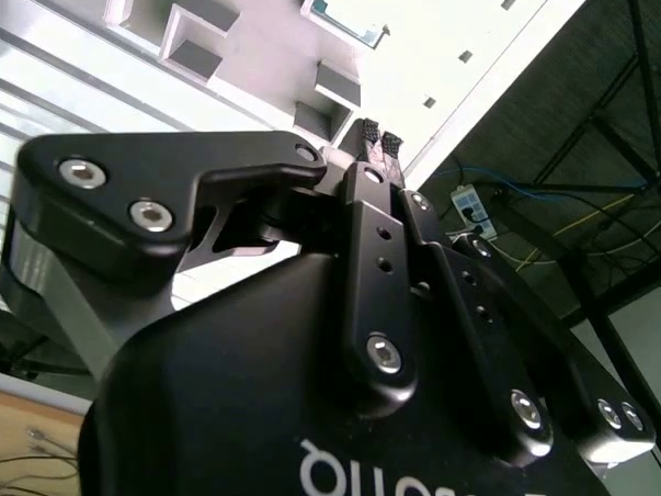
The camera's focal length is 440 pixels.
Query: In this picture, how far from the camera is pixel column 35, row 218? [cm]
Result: 7.2 cm
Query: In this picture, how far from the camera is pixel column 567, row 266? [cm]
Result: 143.5 cm
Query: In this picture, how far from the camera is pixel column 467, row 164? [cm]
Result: 124.2 cm
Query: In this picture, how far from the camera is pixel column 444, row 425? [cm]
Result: 7.6 cm
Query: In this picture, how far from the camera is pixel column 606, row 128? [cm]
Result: 109.1 cm
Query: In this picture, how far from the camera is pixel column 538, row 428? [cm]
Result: 7.6 cm
